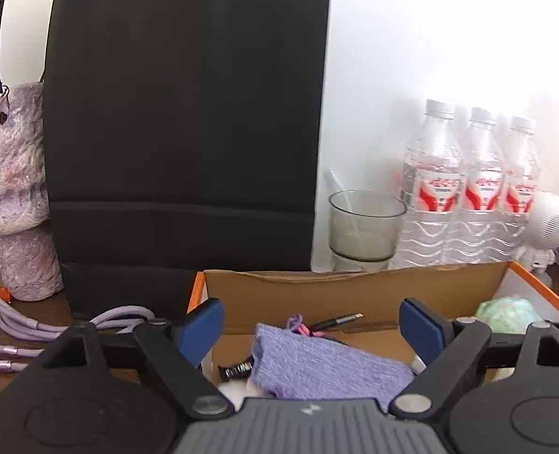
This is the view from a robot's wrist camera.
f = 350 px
Measured from the camera, the surface at (169, 199) is 28.3 cm away.
As for the surface at (323, 62) and the surface at (338, 164), the farther away is the surface at (338, 164).
The surface at (68, 176) has a depth from the camera of 27.2 cm.
Between the surface at (305, 78) and the surface at (83, 263), the more distant from the lens is the surface at (83, 263).
The surface at (132, 309) has a depth from the camera of 27.8 cm.
